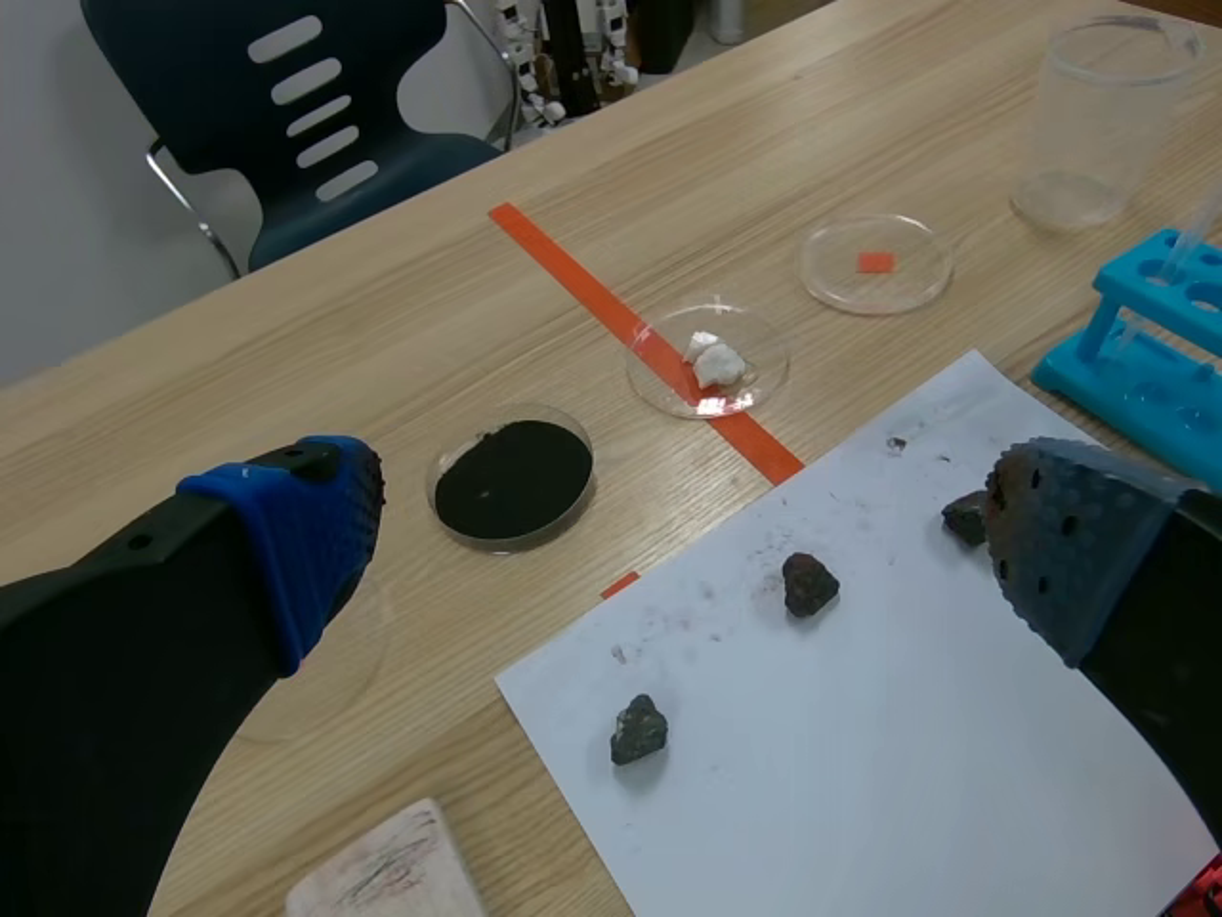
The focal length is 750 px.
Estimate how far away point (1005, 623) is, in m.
0.314
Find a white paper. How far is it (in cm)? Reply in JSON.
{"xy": [892, 753], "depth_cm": 28.8}
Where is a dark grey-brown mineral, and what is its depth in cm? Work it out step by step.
Location: (638, 736)
Edges: (611, 741), (661, 717)
Span in the image = √((661 − 611)² + (741 − 717)²) = 55 px
Physical span ≈ 2.1 cm
Depth = focal length × physical span ÷ span in the image = 750 × 2.1 ÷ 55 = 28.6 cm
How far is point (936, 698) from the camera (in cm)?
29.9
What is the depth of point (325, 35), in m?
1.041
